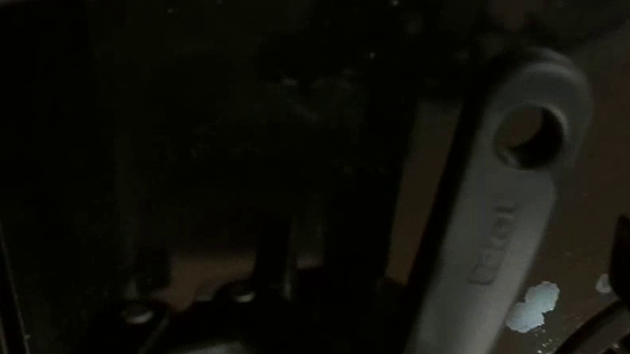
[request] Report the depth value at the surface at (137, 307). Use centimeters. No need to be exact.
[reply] That's 11 cm.
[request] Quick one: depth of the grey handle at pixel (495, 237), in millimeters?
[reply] 153 mm or so.
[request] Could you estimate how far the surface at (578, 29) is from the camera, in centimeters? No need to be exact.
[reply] The camera is 24 cm from the surface at (578, 29).
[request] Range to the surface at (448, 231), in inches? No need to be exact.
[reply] About 6 in from the camera.
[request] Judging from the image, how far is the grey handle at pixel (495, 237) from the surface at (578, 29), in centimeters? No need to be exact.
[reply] Close to 13 cm.
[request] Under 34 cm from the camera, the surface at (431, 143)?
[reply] yes
